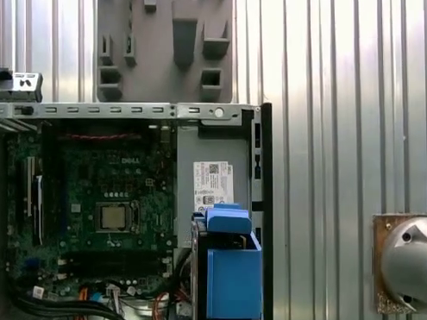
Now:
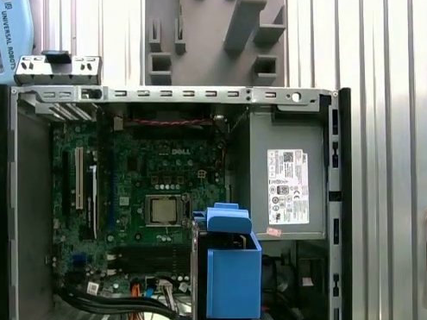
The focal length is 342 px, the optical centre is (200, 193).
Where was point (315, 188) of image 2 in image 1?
[240, 198]
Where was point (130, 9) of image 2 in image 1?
[83, 22]
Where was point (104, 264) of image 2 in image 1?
[56, 268]
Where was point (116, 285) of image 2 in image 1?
[67, 289]
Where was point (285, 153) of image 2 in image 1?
[211, 165]
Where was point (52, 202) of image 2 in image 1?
[6, 209]
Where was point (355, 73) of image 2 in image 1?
[303, 82]
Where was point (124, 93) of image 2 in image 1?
[54, 110]
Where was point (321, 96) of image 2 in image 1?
[243, 111]
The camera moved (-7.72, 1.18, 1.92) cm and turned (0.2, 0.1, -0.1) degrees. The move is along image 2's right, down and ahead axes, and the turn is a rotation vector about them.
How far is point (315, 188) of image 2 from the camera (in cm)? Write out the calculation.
Same point in image 1: (240, 198)
Lens distortion: small
Without the rotation = (240, 198) rotated by (-0.2, -0.1, 0.1) degrees = (239, 199)
Shift in x = 239 − 315 = -76 px
Pixels from centre = 239 − 200 = 39 px
Depth = (focal length × move right − pixels from centre × move ahead) / shift = (342 × (-7.72) − 39 × 1.92) / (-76) = (-2640.24 − 74.88) / (-76) = -2715.12 / (-76) = 35.7 cm
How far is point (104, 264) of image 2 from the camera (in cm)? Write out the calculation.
Same point in image 1: (56, 268)
Lens distortion: small
Without the rotation = (56, 268) rotated by (-0.2, -0.1, 0.1) degrees = (55, 269)
Shift in x = 55 − 104 = -49 px
Pixels from centre = 55 − 200 = -145 px
Depth = (focal length × move right − pixels from centre × move ahead) / shift = (342 × (-7.72) − (-145) × 1.92) / (-49) = (-2640.24 − (-278.4)) / (-49) = -2361.84 / (-49) = 48.2 cm
